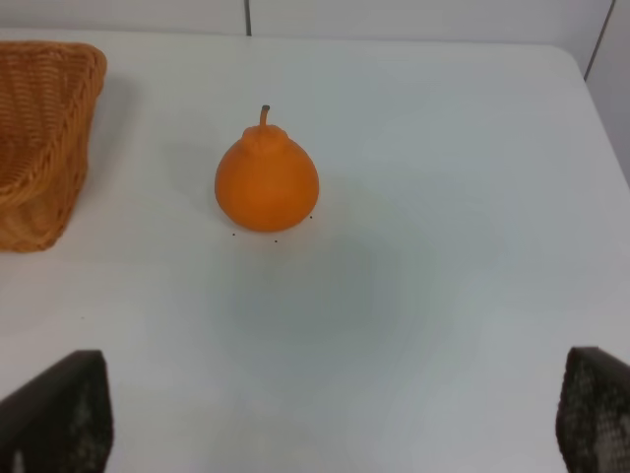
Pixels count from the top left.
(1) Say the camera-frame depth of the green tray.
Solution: No green tray in this image.
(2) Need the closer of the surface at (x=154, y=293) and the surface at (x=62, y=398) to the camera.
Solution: The surface at (x=62, y=398).
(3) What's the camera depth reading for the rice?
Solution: Can't see any rice.
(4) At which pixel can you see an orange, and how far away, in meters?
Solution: (x=267, y=180), 0.455 metres
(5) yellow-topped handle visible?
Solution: No.
